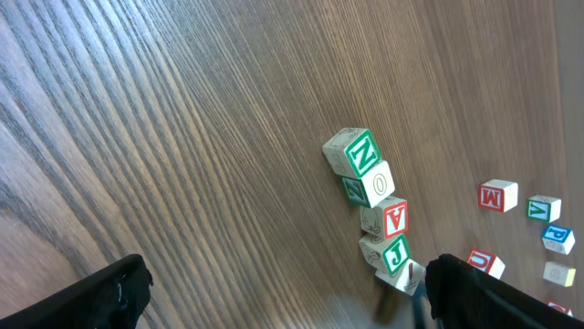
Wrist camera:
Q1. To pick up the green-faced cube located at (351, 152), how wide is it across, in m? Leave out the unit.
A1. 0.039

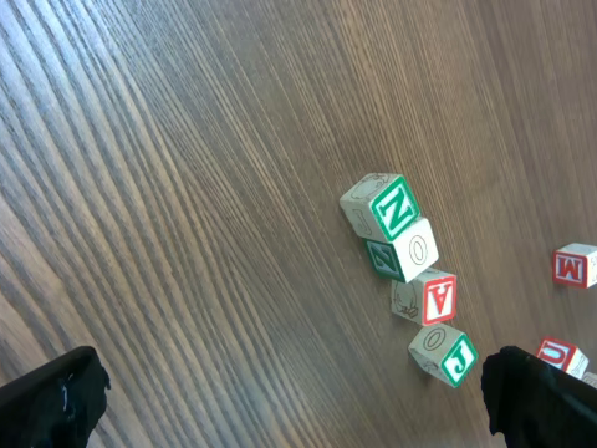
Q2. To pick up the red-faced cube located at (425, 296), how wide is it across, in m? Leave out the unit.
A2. 0.041

